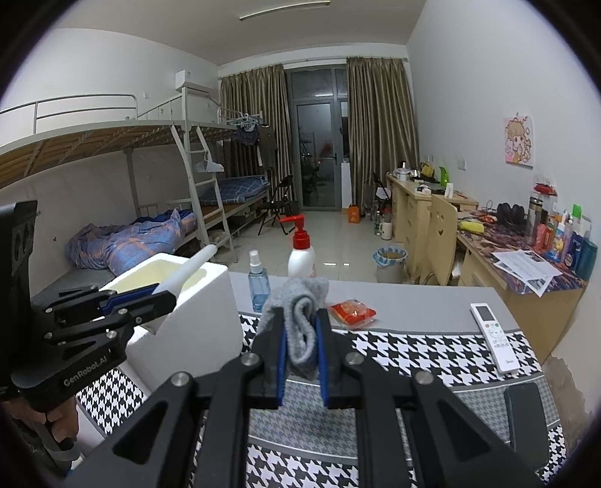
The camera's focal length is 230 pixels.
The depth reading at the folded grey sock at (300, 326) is 12 cm.
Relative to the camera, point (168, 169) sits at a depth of 258 cm.
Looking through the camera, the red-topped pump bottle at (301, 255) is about 36 cm away.
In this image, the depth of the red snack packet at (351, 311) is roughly 40 cm.
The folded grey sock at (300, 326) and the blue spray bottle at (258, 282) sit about 33 cm from each other.
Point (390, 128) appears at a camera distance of 299 cm.
